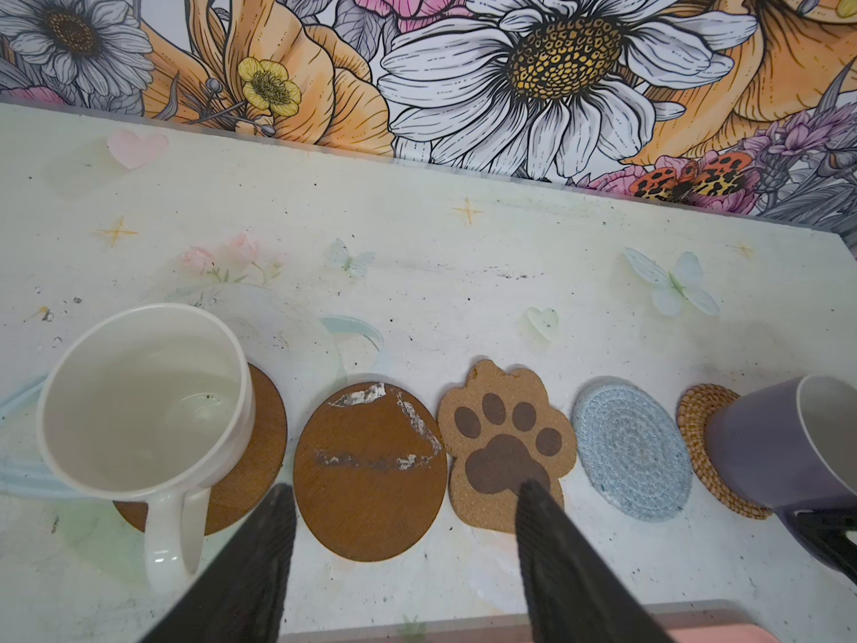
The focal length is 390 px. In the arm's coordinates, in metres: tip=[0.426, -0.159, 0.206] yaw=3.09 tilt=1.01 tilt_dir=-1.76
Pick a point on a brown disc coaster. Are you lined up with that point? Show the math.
Brown disc coaster: pixel (370, 450)
Where the gripper would land, going straight down: (350, 520)
Gap right in the image ≈ 0.011 m
Gap up in the image ≈ 0.041 m
Image right, in the arm's axes = (cos(yaw), sin(yaw)) = (cos(3.09), sin(3.09)) = (-0.999, 0.052)
Image up, in the arm's axes = (-sin(yaw), cos(yaw)) = (-0.052, -0.999)
Move = gap right × image right + gap up × image up = 0.011 × (-0.999, 0.052) + 0.041 × (-0.052, -0.999) = (-0.013, -0.040) m
Goal = tip + move = (0.426, -0.159) + (-0.013, -0.040) = (0.413, -0.199) m
Length of the move = √((-0.013)² + (-0.040)²) = 0.042 m
Lined up (within 0.02 m)? 0.042 ≥ 0.02, so no
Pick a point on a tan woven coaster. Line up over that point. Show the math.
Tan woven coaster: pixel (703, 400)
Where the gripper would land, going straight down: (350, 520)
Gap right in the image ≈ 0.329 m
Gap up in the image ≈ 0.092 m
Image right, in the arm's axes = (cos(yaw), sin(yaw)) = (cos(3.09), sin(3.09)) = (-0.999, 0.052)
Image up, in the arm's axes = (-sin(yaw), cos(yaw)) = (-0.052, -0.999)
Move = gap right × image right + gap up × image up = 0.329 × (-0.999, 0.052) + 0.092 × (-0.052, -0.999) = (-0.333, -0.075) m
Goal = tip + move = (0.426, -0.159) + (-0.333, -0.075) = (0.093, -0.234) m
Length of the move = √((-0.333)² + (-0.075)²) = 0.341 m
Lined up before the move (within 0.02 m)? 0.341 ≥ 0.02, so no
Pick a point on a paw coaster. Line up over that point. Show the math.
Paw coaster: pixel (508, 438)
Where the gripper would land, going straight down: (350, 520)
Gap right in the image ≈ 0.120 m
Gap up in the image ≈ 0.053 m
Image right, in the arm's axes = (cos(yaw), sin(yaw)) = (cos(3.09), sin(3.09)) = (-0.999, 0.052)
Image up, in the arm's axes = (-sin(yaw), cos(yaw)) = (-0.052, -0.999)
Move = gap right × image right + gap up × image up = 0.120 × (-0.999, 0.052) + 0.053 × (-0.052, -0.999) = (-0.123, -0.047) m
Goal = tip + move = (0.426, -0.159) + (-0.123, -0.047) = (0.303, -0.206) m
Length of the move = √((-0.123)² + (-0.047)²) = 0.132 m
Lined up before the move (within 0.02 m)? 0.132 ≥ 0.02, so no
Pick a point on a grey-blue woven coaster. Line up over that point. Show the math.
Grey-blue woven coaster: pixel (634, 457)
Where the gripper would land, going straight down: (350, 520)
Gap right in the image ≈ 0.232 m
Gap up in the image ≈ 0.042 m
Image right, in the arm's axes = (cos(yaw), sin(yaw)) = (cos(3.09), sin(3.09)) = (-0.999, 0.052)
Image up, in the arm's axes = (-sin(yaw), cos(yaw)) = (-0.052, -0.999)
Move = gap right × image right + gap up × image up = 0.232 × (-0.999, 0.052) + 0.042 × (-0.052, -0.999) = (-0.234, -0.030) m
Goal = tip + move = (0.426, -0.159) + (-0.234, -0.030) = (0.192, -0.189) m
Length of the move = √((-0.234)² + (-0.030)²) = 0.236 m
Lined up before the move (within 0.02 m)? 0.236 ≥ 0.02, so no
